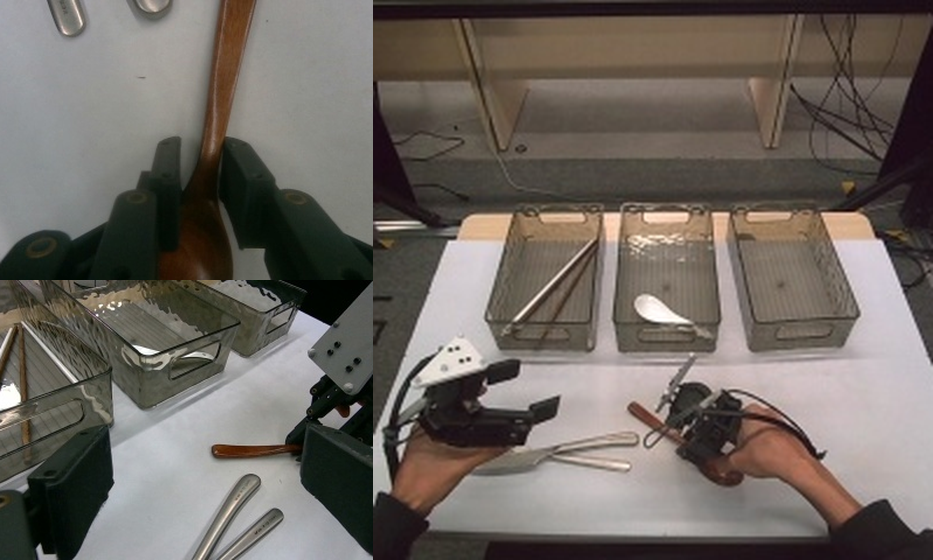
(1) How far off is point (52, 223) from whoever took this picture in centimetres? Tell me briefly.
Solution: The camera's distance to point (52, 223) comes out to 11.0 centimeters.
(2) How far is point (273, 146) from me, looking through this camera in centimetres? Answer in a sentence.
Solution: The estimated depth of point (273, 146) from the camera is 11.1 centimeters.
(3) What's the distance to the brown wooden spoon at (223, 99) from the camera position in centimetres? Answer in a sentence.
Solution: Relative to the camera, the brown wooden spoon at (223, 99) sits at a depth of 9.5 centimeters.
(4) Range to point (286, 93) in centimetres? Tell me briefly.
Solution: The depth at point (286, 93) is 11.1 centimeters.
(5) distance from camera to point (364, 81) in centimetres? Tell me briefly.
Solution: Along the camera's viewing axis, point (364, 81) is 11.1 centimeters out.
(6) Point (94, 208) is how far from the camera in centimetres? Tell me briefly.
Solution: The depth of point (94, 208) is 11.0 centimeters.
(7) What distance is point (44, 219) from the camera at in centimetres? Tell me briefly.
Solution: Point (44, 219) lies at roughly 11.0 centimeters from the camera.
(8) How far does the camera sit from point (160, 130) in centimetres? Tell me briefly.
Solution: The distance from the camera to point (160, 130) is 11.1 centimeters.
